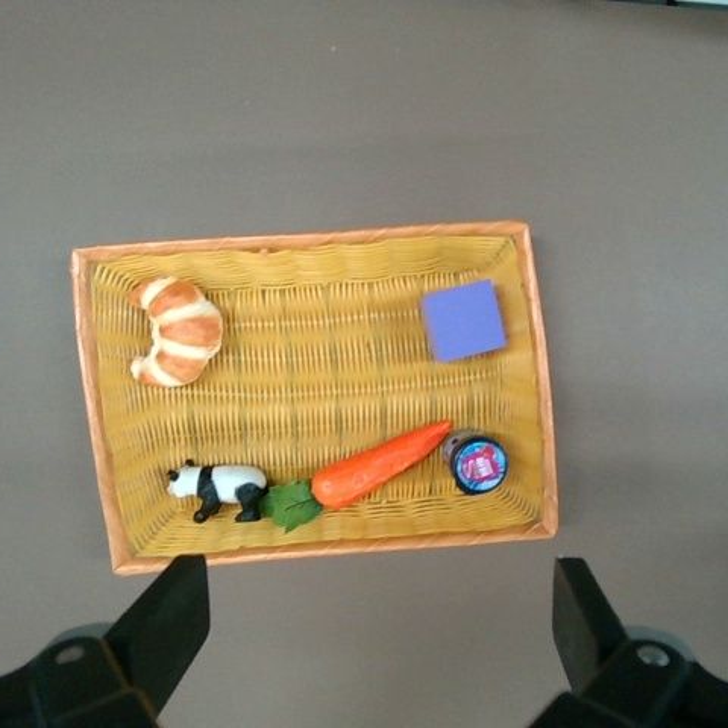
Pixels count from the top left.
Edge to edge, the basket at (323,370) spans 279 millimeters.
